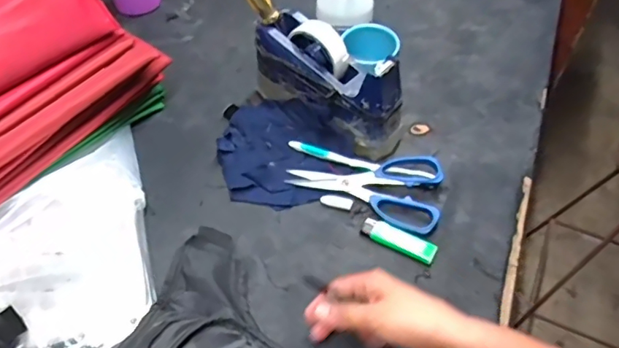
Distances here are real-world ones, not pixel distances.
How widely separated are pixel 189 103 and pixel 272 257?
0.913ft

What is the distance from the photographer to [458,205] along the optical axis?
1.925 feet

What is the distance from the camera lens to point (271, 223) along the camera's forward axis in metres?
0.564

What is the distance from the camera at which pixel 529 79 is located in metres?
0.718

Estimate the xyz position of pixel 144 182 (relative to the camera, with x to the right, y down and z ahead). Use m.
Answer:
(-0.200, 0.010, 0.596)

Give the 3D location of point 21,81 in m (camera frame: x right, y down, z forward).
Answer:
(-0.309, -0.100, 0.526)

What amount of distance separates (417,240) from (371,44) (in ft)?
0.894

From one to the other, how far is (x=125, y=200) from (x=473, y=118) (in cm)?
45.9

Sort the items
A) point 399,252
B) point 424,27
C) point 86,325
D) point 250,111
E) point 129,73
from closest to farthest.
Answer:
point 86,325 < point 399,252 < point 129,73 < point 250,111 < point 424,27

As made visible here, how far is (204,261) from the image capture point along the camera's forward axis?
50.3 centimetres

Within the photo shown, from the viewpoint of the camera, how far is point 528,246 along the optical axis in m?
1.575

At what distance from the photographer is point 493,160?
623 mm

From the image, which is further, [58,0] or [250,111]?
[250,111]

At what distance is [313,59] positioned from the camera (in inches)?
23.69

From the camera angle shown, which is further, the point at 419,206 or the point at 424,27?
the point at 424,27

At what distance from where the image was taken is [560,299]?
1.366 m

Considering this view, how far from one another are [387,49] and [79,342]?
495 mm

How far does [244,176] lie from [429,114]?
26.8cm

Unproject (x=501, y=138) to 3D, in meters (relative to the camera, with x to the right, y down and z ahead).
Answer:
(0.240, -0.044, 0.644)

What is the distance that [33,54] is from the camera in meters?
0.530

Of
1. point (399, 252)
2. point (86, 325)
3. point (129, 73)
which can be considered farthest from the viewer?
point (129, 73)

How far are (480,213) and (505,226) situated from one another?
0.097 feet
